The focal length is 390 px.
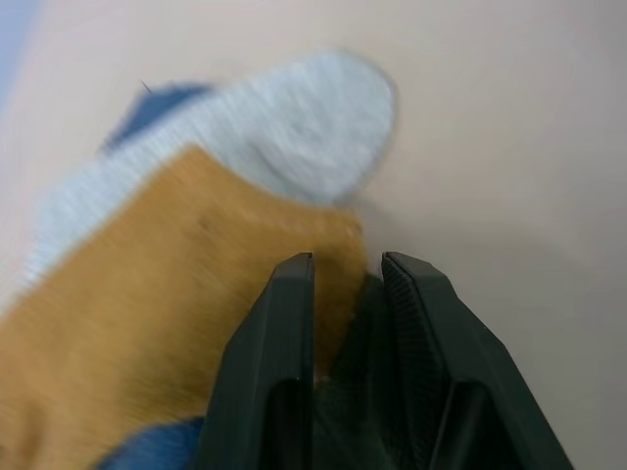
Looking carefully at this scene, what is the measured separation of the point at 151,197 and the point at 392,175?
0.08m

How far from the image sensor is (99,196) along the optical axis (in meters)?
0.16

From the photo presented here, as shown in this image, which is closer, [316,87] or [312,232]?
[312,232]

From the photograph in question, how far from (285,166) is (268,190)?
1.0 centimetres

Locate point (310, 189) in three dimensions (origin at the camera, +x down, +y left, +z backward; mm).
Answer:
(-16, 2, -127)

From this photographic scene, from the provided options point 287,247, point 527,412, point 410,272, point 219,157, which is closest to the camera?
point 527,412

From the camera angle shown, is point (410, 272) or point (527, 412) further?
point (410, 272)

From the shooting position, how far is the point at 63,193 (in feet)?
0.56

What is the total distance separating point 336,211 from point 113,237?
2.86 inches

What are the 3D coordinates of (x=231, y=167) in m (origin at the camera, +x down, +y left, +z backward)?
(-0.025, 0.029, -0.136)

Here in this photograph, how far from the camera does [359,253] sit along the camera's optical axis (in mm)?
104

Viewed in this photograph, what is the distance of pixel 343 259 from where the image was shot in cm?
10.3

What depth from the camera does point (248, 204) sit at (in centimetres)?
11.9

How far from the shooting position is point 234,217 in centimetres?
11.5

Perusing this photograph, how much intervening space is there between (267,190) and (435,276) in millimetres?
68

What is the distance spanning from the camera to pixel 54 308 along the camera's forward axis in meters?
0.12

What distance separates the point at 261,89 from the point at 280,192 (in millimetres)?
51

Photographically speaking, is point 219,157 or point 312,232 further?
point 219,157

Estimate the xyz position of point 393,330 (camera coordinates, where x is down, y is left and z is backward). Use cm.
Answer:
(2.1, -1.8, -8.8)

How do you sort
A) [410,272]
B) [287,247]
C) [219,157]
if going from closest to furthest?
[410,272] < [287,247] < [219,157]

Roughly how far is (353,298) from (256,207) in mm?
42

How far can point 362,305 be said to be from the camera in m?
0.10

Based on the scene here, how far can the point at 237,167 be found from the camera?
0.14 meters
